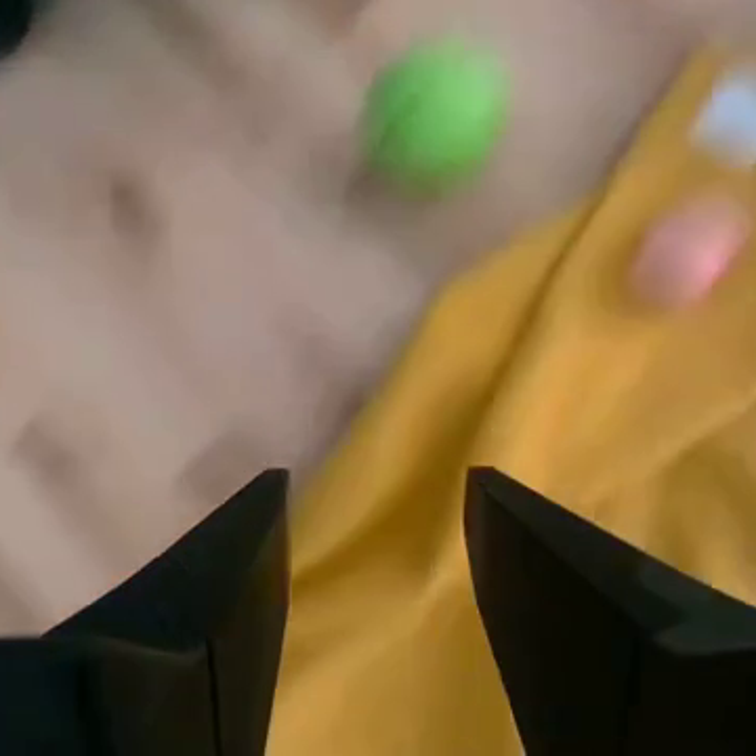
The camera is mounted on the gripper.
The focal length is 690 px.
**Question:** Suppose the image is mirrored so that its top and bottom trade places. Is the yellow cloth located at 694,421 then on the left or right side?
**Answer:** right

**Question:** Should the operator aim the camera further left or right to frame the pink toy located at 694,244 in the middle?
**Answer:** right

